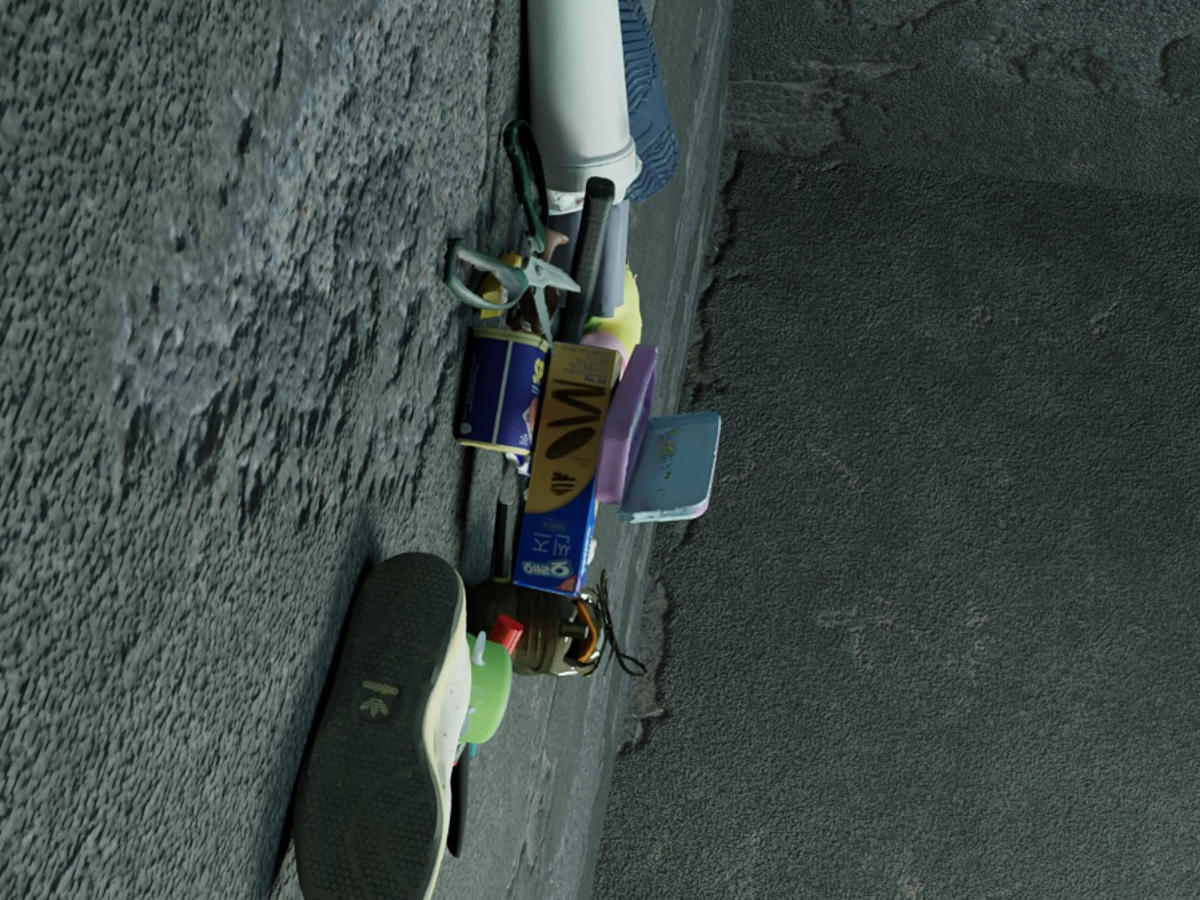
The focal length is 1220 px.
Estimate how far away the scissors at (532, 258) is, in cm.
94.0
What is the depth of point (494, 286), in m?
0.990
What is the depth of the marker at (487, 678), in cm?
103.3
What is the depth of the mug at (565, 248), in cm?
117.6
